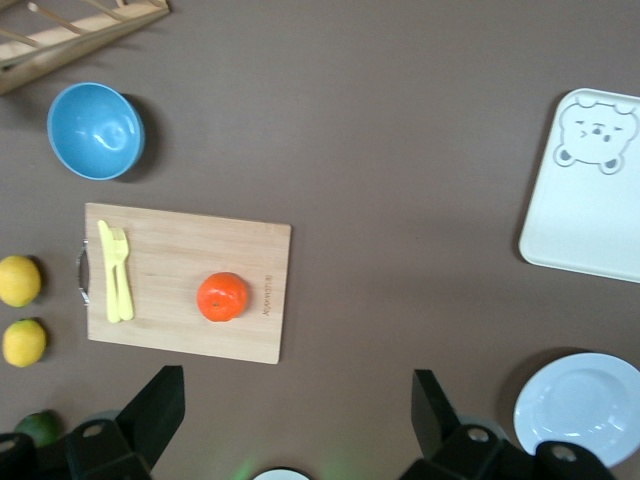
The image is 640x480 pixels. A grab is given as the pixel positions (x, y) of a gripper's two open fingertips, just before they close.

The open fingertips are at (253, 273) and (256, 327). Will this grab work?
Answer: No

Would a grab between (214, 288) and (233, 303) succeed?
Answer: No

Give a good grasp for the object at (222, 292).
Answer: [[201, 277], [245, 314]]

